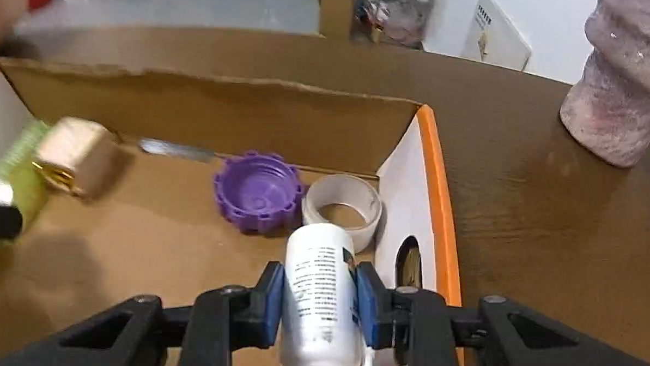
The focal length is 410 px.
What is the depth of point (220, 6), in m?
2.203
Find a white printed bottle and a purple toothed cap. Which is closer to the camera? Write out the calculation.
White printed bottle: at (323, 342), depth ≈ 11.5 cm
Purple toothed cap: at (259, 192), depth ≈ 24.0 cm
Comparison: 11.5 < 24.0
Answer: white printed bottle
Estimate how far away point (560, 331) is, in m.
0.071
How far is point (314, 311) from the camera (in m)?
0.123
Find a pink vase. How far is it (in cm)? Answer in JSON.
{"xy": [638, 57], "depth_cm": 25.9}
